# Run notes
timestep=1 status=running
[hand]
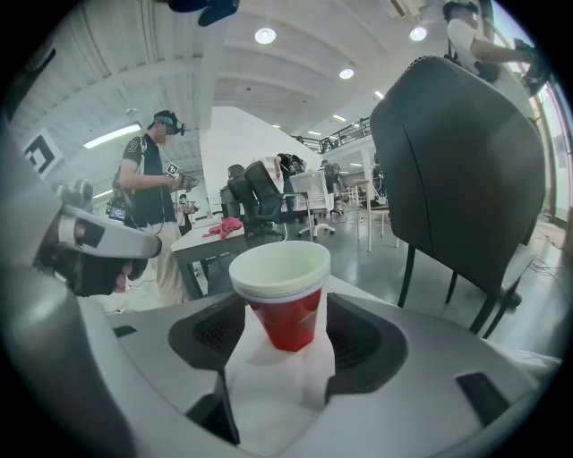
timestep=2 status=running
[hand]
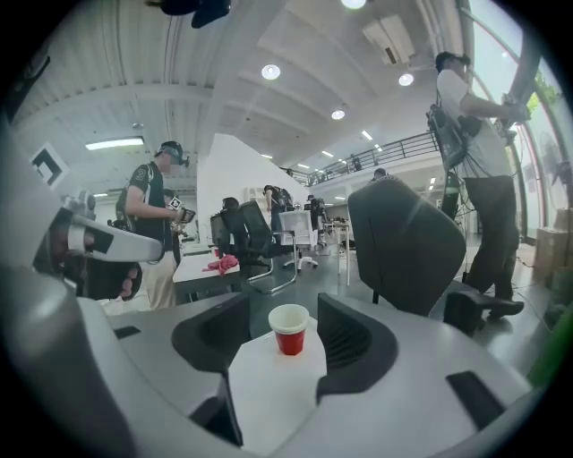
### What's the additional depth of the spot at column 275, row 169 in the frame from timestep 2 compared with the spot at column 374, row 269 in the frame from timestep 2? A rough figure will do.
Roughly 400 centimetres.

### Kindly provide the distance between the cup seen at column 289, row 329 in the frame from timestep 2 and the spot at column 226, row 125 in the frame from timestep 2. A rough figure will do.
Roughly 711 centimetres.

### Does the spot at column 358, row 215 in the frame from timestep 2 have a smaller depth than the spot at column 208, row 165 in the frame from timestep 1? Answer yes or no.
Yes.

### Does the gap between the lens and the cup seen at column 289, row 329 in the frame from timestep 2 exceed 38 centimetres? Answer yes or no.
No.

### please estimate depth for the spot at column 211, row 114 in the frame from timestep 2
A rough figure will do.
Roughly 145 centimetres.

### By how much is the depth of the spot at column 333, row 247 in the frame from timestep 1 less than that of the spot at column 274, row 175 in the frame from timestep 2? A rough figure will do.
291 centimetres.

